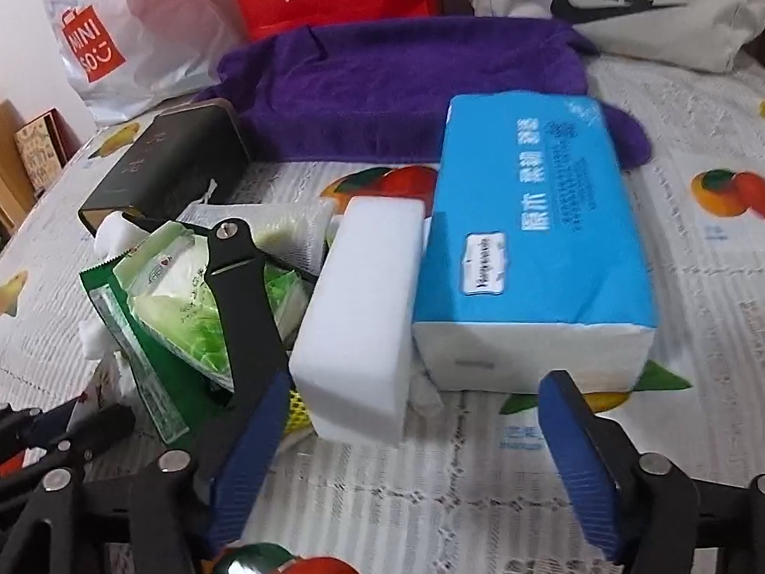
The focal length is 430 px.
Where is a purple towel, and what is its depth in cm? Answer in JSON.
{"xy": [351, 91], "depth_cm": 37.6}
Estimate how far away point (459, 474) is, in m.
0.158
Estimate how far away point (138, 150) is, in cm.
26.2
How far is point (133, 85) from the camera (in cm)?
41.5
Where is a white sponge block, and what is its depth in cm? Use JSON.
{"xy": [351, 361], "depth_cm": 11.5}
